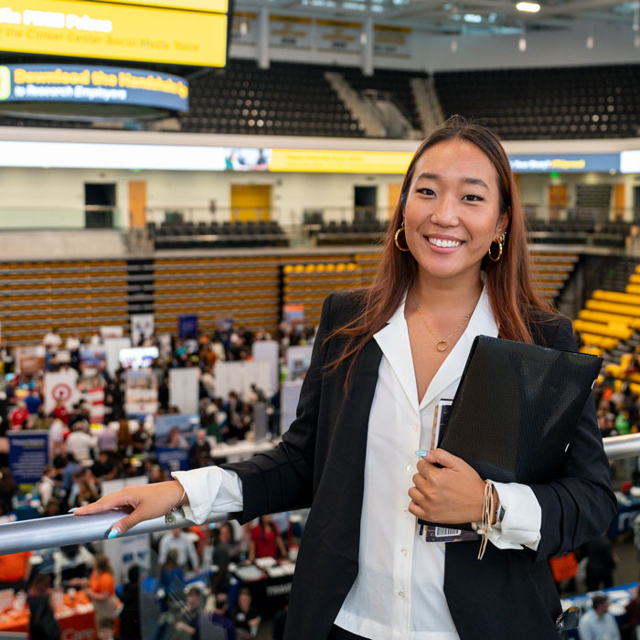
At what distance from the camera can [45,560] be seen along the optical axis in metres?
1.61

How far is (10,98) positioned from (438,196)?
9925mm

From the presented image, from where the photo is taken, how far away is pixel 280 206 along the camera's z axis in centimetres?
2403

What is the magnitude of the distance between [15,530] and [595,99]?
24.6 metres

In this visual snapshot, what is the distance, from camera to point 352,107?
2392cm

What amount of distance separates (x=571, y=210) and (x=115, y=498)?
72.2ft

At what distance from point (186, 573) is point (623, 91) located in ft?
79.4

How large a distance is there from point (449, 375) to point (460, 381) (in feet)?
0.34

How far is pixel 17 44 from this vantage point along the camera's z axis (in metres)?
8.78

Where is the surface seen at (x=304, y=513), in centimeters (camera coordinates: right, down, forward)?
(-5, 54, 229)

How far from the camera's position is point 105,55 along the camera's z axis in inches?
364

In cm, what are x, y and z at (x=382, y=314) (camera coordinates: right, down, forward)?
(11, -1, 144)

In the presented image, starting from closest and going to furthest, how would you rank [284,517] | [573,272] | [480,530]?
1. [480,530]
2. [284,517]
3. [573,272]

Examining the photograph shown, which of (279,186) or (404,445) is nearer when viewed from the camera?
(404,445)

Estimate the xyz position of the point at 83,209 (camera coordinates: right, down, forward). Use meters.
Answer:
(-5.05, -2.35, 17.41)

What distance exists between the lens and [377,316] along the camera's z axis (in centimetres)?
143

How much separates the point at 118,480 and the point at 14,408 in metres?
4.01

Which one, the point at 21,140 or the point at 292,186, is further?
the point at 292,186

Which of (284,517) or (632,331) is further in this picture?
(632,331)

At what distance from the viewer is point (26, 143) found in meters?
17.9

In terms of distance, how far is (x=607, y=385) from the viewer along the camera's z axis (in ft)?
38.8

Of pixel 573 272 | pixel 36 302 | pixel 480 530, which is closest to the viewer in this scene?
pixel 480 530

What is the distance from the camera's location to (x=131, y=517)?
4.55 ft
